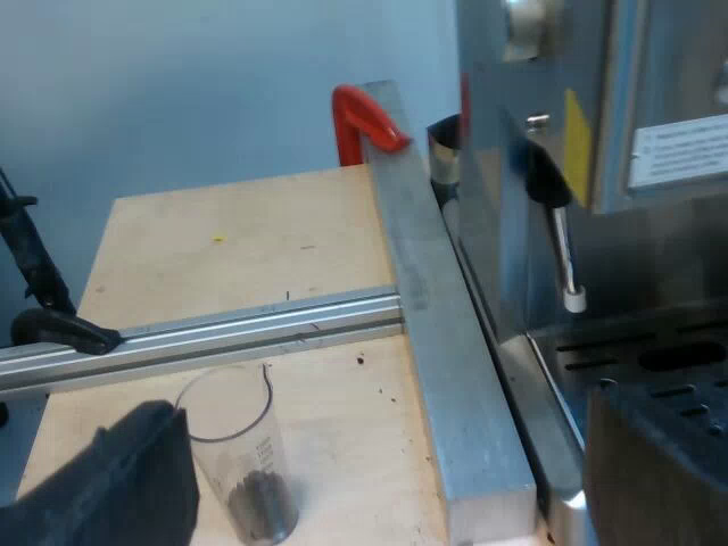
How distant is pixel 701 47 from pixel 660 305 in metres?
0.258

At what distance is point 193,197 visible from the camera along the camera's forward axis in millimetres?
736

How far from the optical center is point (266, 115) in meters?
1.194

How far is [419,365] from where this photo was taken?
45.3 cm

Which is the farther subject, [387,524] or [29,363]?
[29,363]

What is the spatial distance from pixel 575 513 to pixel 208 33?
0.977 m

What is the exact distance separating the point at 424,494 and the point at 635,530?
1.141 ft

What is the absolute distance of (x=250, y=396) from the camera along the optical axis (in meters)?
0.389

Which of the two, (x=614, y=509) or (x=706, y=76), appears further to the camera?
(x=706, y=76)

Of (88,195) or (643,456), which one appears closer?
(643,456)

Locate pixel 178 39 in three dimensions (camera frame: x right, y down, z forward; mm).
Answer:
(-310, -399, 1104)

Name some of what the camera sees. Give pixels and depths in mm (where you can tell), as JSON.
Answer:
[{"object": "red clamp", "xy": [364, 118], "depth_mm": 688}, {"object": "steam wand", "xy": [563, 250], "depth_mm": 409}, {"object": "thick aluminium bar", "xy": [454, 341], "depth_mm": 465}, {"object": "clear measuring glass", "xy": [238, 452]}, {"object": "wooden table", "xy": [229, 239], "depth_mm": 670}, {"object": "thinner rail", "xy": [204, 341], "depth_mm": 527}]

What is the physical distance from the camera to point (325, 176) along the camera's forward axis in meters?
0.741

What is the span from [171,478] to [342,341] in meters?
0.437

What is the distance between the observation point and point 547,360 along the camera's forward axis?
1.432 feet

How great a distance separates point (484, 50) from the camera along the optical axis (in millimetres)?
383

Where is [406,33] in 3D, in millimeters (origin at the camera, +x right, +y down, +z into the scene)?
(55, -423, 1140)

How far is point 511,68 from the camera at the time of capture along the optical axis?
0.334 metres
